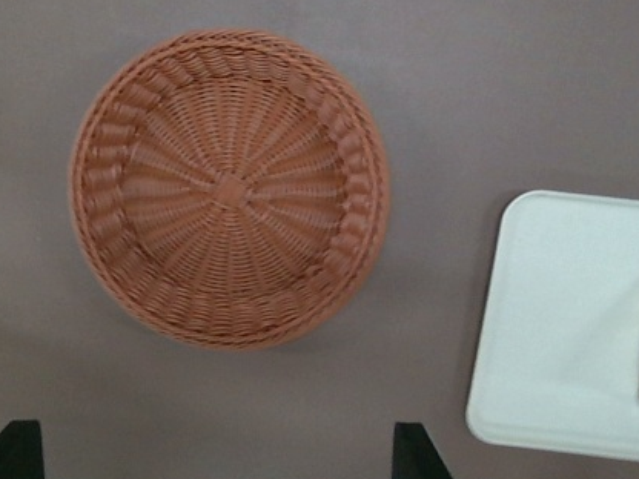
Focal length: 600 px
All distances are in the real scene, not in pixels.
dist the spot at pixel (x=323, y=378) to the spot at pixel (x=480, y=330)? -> A straight line from the spot at pixel (x=323, y=378) to the spot at pixel (x=480, y=330) would be 16.7 cm long.
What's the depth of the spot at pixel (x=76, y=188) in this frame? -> The range from the camera to the spot at pixel (x=76, y=188) is 53.4 cm.
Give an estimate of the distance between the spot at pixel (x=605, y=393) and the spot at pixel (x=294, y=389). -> Measured in 3D, the distance from the spot at pixel (x=605, y=393) to the spot at pixel (x=294, y=389) is 31.9 cm.
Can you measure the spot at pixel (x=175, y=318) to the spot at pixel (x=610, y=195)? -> The real-world distance between the spot at pixel (x=175, y=318) and the spot at pixel (x=610, y=195) is approximately 43.6 cm.
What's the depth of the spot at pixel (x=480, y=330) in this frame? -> The spot at pixel (x=480, y=330) has a depth from the camera of 62.0 cm.
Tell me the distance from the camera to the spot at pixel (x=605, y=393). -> Along the camera's viewing axis, the spot at pixel (x=605, y=393) is 63.4 cm out.
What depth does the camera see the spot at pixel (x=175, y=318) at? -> From where the picture was taken, the spot at pixel (x=175, y=318) is about 56.8 cm away.
